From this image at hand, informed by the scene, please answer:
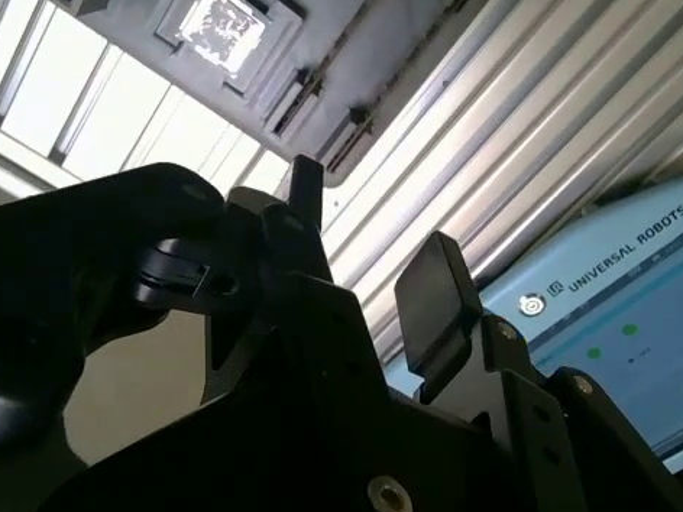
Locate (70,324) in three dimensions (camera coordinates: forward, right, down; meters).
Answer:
(0.072, -0.034, 0.009)

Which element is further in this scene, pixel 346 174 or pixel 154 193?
pixel 346 174

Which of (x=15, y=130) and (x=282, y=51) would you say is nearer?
(x=282, y=51)

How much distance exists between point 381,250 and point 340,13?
0.497 feet

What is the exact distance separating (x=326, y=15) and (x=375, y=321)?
0.208 metres

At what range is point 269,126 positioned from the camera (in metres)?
0.323

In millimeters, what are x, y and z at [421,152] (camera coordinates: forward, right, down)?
(344, 49, -63)

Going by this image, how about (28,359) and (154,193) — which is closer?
(28,359)

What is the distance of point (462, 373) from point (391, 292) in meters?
0.285

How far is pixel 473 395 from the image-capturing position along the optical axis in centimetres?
10.2

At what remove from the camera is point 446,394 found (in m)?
0.114

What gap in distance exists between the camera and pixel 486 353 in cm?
10.8

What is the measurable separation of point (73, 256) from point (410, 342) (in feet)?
0.263

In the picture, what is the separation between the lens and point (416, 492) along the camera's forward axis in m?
0.066

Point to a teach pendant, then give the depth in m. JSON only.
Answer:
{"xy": [654, 316], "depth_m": 0.366}

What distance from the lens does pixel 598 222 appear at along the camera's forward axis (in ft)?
1.088

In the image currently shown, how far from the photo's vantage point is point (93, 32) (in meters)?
0.311

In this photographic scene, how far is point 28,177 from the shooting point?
359 mm
